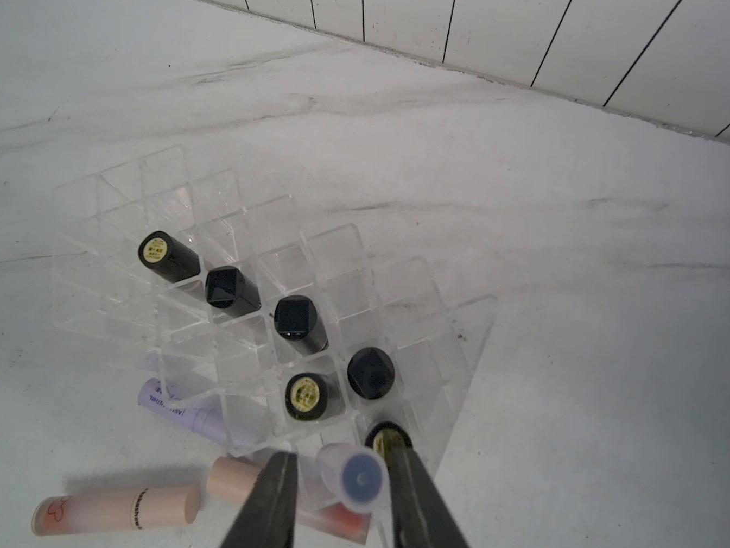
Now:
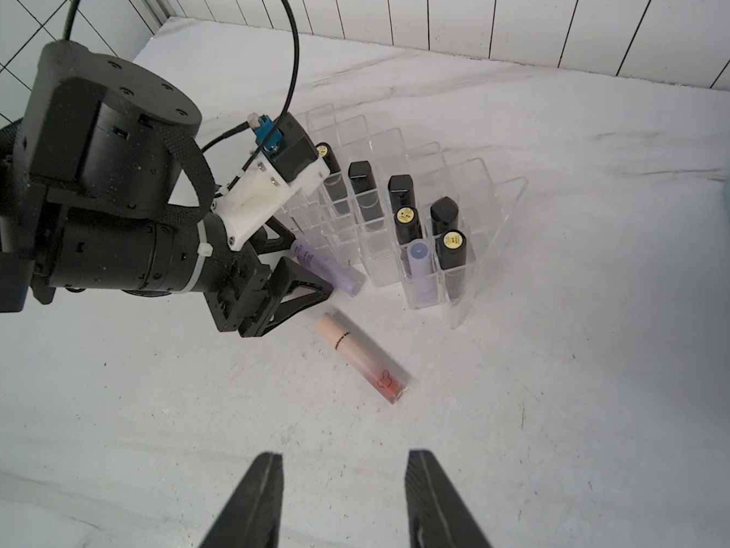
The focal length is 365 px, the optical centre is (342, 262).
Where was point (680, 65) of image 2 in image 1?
[689, 106]
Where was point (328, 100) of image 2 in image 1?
[219, 107]
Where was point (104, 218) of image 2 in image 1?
moved
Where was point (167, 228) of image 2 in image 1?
moved
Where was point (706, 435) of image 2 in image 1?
out of view
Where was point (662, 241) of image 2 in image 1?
[679, 375]
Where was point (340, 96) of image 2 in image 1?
[235, 102]
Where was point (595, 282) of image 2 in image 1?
[593, 438]
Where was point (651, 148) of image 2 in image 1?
[658, 227]
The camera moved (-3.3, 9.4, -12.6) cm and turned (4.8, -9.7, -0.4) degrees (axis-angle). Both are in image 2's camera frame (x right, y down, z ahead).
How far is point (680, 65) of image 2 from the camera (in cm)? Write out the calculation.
Match in image 1: (689, 106)
Lens distortion: small, but non-square pixels can throw off triangulation
Depth by eye ~ 35.2 cm
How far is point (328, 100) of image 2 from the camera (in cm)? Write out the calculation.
Match in image 1: (219, 107)
Lens distortion: small, but non-square pixels can throw off triangulation
Depth by eye ~ 46.4 cm
